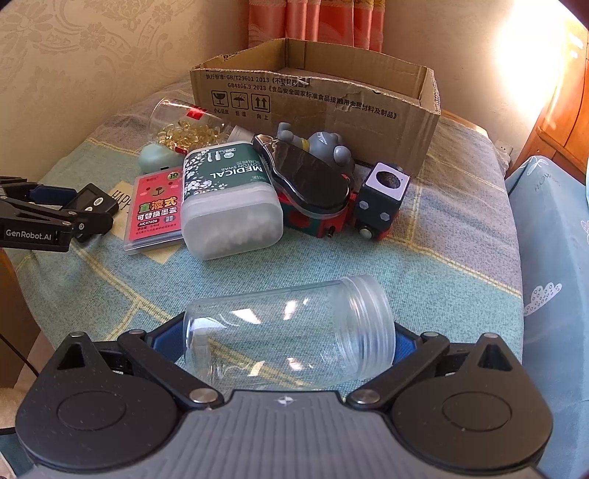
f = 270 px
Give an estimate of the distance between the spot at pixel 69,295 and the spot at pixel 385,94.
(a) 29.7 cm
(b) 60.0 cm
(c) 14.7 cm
a
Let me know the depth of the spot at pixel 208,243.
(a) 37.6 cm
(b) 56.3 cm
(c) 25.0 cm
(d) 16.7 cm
d
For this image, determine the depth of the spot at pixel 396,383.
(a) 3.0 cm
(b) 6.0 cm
b
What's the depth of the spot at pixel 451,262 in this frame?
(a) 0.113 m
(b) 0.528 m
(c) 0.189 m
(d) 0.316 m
c
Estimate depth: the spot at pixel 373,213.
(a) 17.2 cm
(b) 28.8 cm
a
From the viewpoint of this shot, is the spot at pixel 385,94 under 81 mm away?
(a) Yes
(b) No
b
